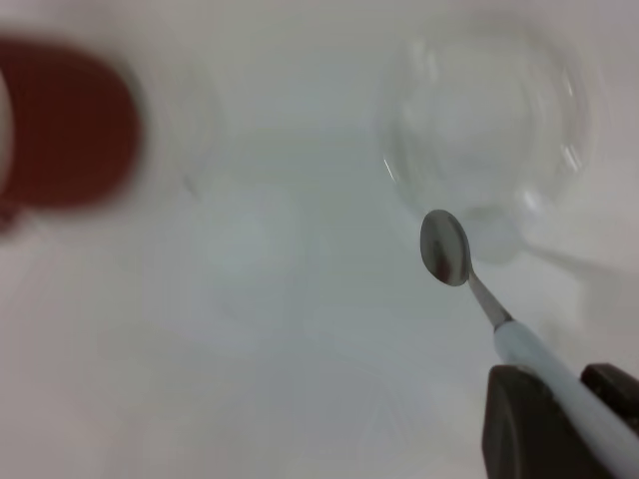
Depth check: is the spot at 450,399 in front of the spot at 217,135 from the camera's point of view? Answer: Yep
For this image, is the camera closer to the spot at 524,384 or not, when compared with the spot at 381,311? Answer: Yep
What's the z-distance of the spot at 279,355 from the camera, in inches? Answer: About 12.8 inches
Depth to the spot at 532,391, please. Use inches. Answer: About 4.3 inches
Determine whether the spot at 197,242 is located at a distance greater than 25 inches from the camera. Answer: Nope
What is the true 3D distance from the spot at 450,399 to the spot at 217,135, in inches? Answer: About 7.2 inches
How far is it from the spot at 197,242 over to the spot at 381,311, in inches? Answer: About 4.5 inches
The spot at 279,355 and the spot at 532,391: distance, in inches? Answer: About 8.9 inches
